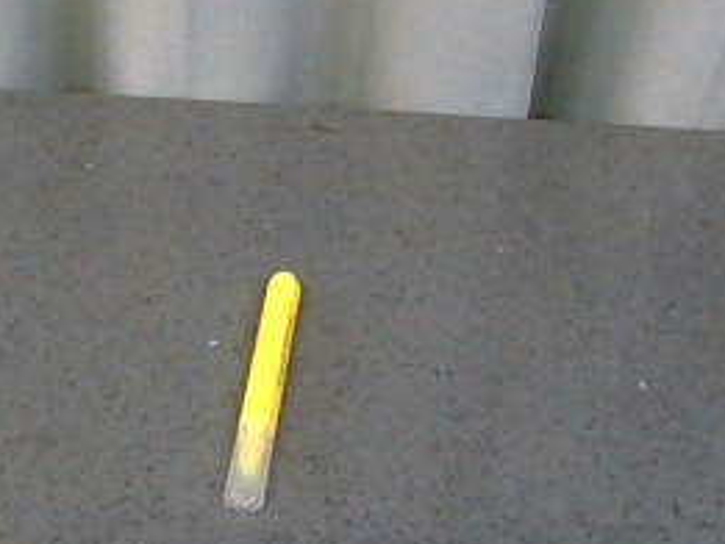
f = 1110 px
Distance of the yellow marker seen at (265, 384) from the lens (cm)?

46.9

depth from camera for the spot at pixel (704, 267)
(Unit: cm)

59.4

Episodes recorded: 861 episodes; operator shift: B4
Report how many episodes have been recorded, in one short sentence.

861 episodes have been recorded.

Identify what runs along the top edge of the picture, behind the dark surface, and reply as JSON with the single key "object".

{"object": "pale grey wavy panel or curtain"}

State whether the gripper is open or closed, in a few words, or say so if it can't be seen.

No gripper in view

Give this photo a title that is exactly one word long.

Countertop

